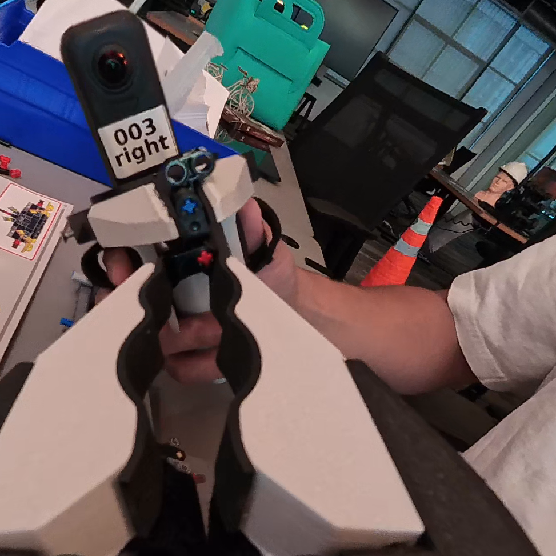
(1) What distance separates the spot at column 417, row 407 from the camera? (Unit: feet) A rough figure will do.
Solution: ~2 ft
(2) What distance separates the spot at column 287, row 0 from the camera? (Unit: feet) A rough figure will do.
Solution: ~4 ft
(3) What distance separates the spot at column 279, row 129 from the camera? (Unit: feet) A rough figure will do.
Solution: ~5 ft
